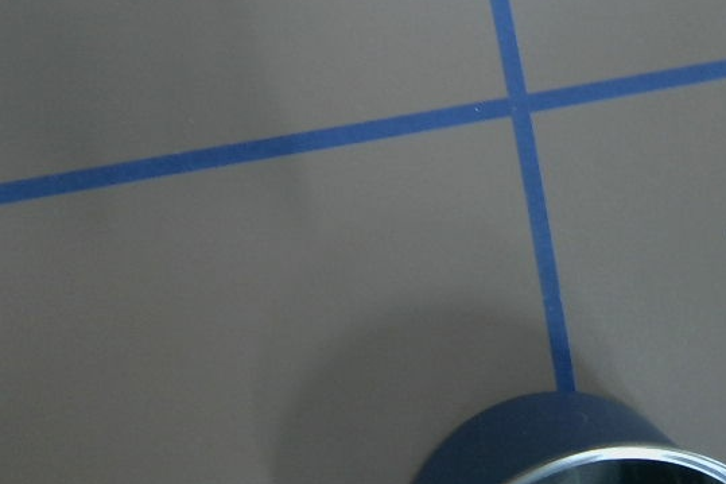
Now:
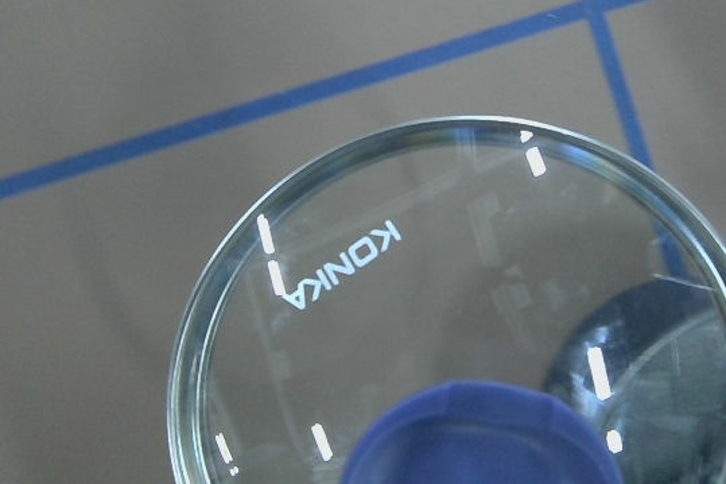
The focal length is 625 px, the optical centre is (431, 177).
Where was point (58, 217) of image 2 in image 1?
out of view
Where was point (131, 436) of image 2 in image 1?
out of view
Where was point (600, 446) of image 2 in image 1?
out of view
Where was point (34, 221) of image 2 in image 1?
out of view
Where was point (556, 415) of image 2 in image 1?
out of view
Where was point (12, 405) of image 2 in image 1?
out of view
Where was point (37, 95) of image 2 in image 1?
out of view
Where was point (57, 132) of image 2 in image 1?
out of view
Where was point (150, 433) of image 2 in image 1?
out of view
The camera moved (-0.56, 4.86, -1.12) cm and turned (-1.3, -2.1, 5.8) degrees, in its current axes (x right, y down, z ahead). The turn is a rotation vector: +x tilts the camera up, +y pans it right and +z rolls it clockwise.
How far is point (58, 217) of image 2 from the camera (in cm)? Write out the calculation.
In image 1: out of view, so can't triangulate
Estimated depth ≈ 31.7 cm
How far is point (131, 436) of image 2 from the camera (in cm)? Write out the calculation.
In image 1: out of view, so can't triangulate
Estimated depth ≈ 32.2 cm
